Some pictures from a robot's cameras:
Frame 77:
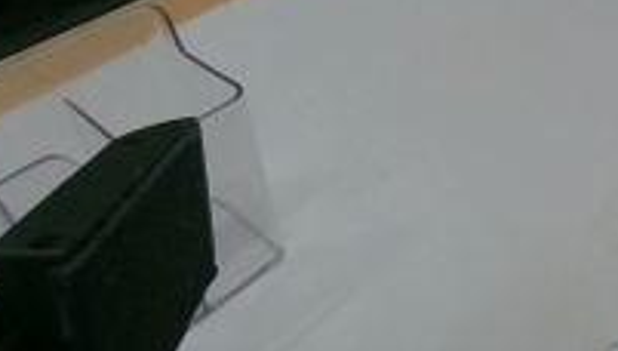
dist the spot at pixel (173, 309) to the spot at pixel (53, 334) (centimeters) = 2.3
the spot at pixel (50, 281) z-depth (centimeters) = 7.0
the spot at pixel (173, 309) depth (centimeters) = 9.4
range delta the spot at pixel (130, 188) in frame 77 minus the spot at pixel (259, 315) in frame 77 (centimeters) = -18.9
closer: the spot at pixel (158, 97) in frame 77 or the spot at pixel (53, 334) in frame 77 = spot at pixel (53, 334) in frame 77
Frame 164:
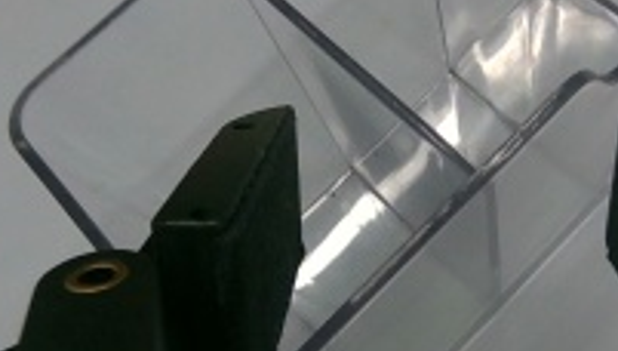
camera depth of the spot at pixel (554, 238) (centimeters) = 17.0
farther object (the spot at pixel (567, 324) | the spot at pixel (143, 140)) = spot at pixel (567, 324)
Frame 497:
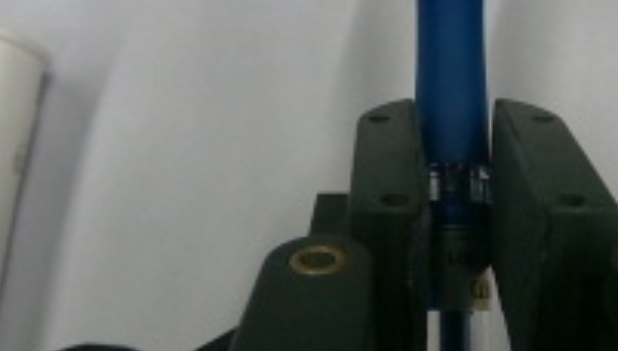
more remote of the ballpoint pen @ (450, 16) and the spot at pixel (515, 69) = spot at pixel (515, 69)
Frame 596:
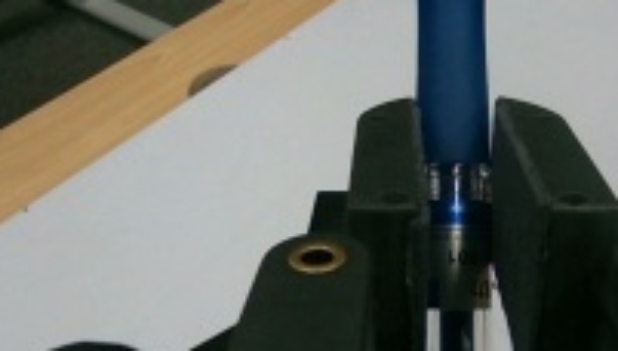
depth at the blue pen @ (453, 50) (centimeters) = 9.3
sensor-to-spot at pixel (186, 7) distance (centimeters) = 177.4
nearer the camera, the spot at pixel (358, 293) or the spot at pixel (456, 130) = spot at pixel (358, 293)
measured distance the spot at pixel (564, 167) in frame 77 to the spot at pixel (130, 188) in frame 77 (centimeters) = 26.6
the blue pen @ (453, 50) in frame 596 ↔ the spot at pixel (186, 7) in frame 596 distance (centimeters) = 176.1
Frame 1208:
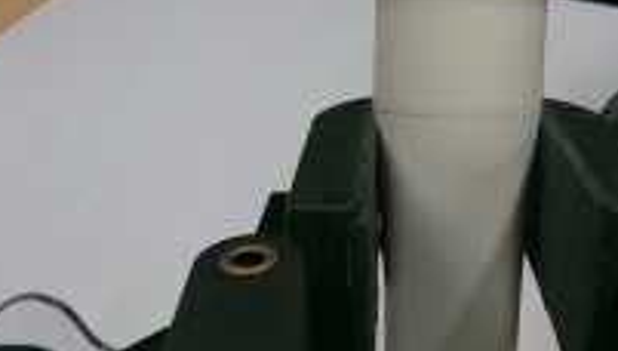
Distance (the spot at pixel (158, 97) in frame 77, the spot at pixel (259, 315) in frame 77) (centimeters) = 9.8
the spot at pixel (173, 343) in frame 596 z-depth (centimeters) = 30.8
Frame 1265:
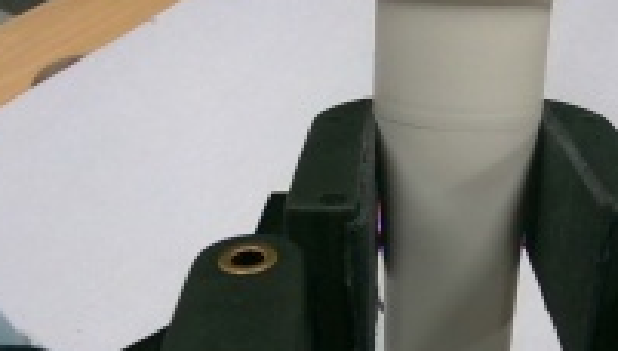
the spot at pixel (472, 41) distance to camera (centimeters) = 8.7
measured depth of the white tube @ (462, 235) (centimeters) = 9.4
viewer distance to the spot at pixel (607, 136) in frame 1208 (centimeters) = 8.9
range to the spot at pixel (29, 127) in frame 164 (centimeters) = 11.2
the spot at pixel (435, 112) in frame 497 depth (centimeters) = 9.2
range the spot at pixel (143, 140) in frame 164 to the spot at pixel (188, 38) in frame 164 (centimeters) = 2.2
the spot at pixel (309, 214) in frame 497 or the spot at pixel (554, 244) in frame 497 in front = spot at pixel (554, 244) in frame 497
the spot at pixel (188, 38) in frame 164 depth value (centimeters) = 12.9
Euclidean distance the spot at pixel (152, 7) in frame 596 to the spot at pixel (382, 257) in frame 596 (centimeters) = 182.0
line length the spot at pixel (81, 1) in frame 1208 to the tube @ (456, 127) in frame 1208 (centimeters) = 42.1
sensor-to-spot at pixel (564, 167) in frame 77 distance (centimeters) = 30.8
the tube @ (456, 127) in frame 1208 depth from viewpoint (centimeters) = 9.1
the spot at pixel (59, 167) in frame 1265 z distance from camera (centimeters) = 32.8
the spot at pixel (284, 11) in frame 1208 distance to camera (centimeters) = 43.5
